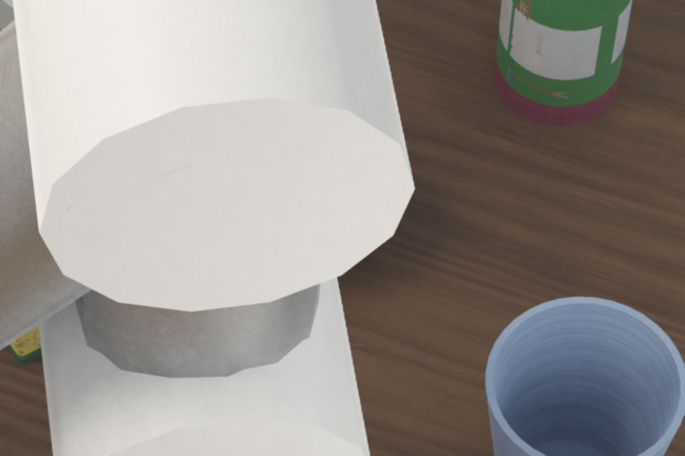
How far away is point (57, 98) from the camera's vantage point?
2.339ft

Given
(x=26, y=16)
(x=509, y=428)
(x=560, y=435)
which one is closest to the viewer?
(x=26, y=16)

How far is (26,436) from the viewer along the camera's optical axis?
108.7 cm

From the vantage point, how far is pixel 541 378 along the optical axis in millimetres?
1048

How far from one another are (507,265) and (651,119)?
4.06 inches

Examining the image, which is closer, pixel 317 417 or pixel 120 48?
pixel 120 48

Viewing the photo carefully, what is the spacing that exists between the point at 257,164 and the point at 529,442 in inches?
15.49

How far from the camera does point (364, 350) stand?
111.2 centimetres

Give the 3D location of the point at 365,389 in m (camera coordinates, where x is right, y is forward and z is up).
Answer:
(0.010, 1.101, -0.068)

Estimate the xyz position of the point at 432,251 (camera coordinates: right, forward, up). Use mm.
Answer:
(39, 1139, -10)

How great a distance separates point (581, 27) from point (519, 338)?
166mm

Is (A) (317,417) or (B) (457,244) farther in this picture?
(B) (457,244)

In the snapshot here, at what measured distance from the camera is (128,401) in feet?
2.754

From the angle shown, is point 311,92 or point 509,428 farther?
point 509,428

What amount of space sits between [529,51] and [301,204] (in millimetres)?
425

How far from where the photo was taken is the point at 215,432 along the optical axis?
833mm

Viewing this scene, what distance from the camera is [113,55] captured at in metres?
0.702

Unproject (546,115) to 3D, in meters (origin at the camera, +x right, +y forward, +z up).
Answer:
(0.091, 1.171, 0.050)

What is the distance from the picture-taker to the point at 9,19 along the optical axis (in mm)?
1181

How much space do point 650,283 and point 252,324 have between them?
35.2cm

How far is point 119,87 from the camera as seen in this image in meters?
0.696

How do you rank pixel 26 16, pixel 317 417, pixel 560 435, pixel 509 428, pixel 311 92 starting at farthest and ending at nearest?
pixel 560 435 → pixel 509 428 → pixel 317 417 → pixel 26 16 → pixel 311 92

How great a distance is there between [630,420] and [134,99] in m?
0.414
